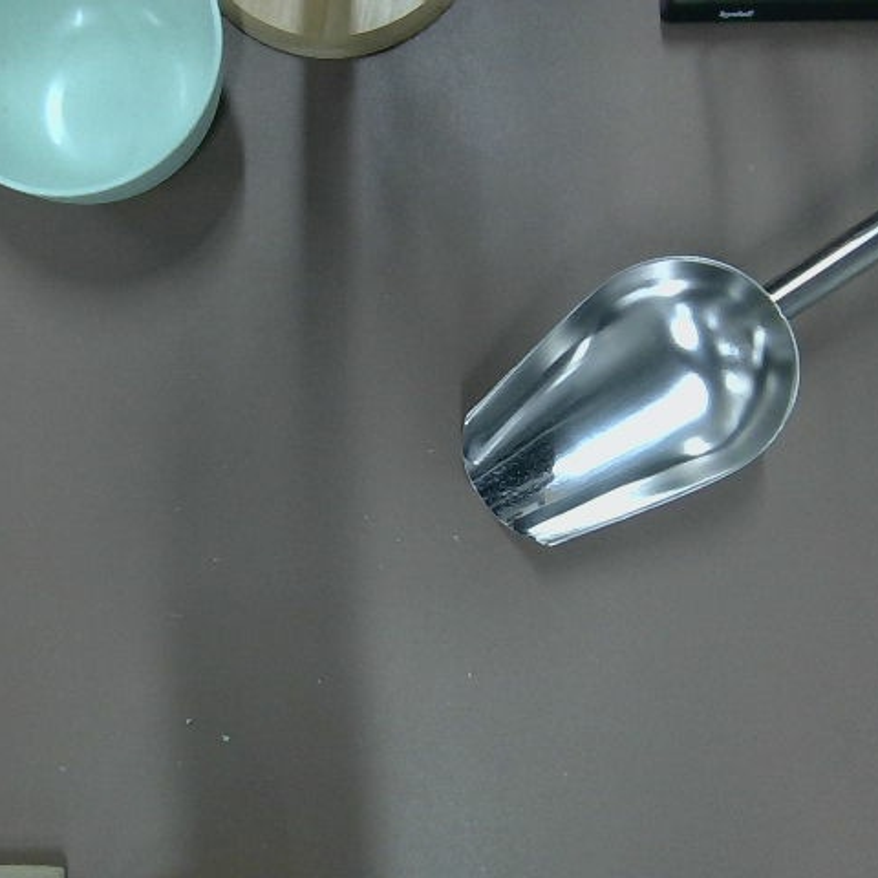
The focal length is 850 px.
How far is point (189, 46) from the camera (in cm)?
40.8
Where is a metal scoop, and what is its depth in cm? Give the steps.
Pixel: (659, 388)
Edges: (686, 256), (770, 441)
Apparent size = sqrt((770 - 686)^2 + (441 - 256)^2) = 203 px
Physical size ≈ 8.8 cm
Depth = focal length * physical size / apparent size = 850 * 8.8 / 203 = 36.8 cm
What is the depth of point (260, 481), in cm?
40.7
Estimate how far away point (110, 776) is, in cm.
39.9
